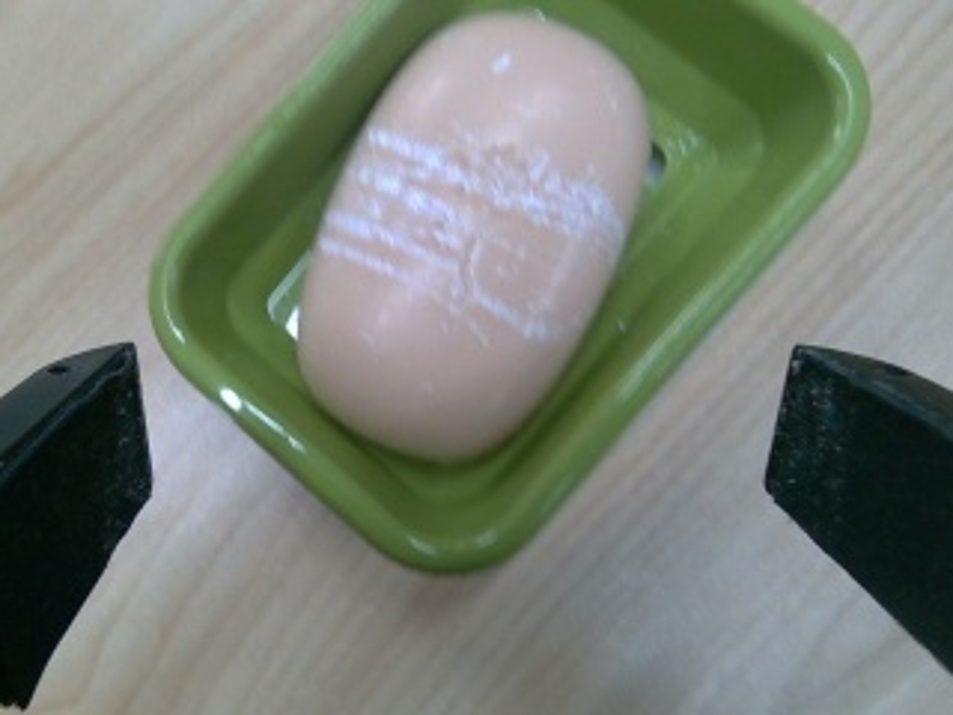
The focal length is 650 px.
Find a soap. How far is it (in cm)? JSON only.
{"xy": [483, 201], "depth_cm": 11.5}
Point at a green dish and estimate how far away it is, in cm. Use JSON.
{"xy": [746, 70], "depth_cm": 12.9}
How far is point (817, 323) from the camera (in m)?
0.14
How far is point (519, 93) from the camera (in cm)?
11.7
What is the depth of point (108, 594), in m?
0.16
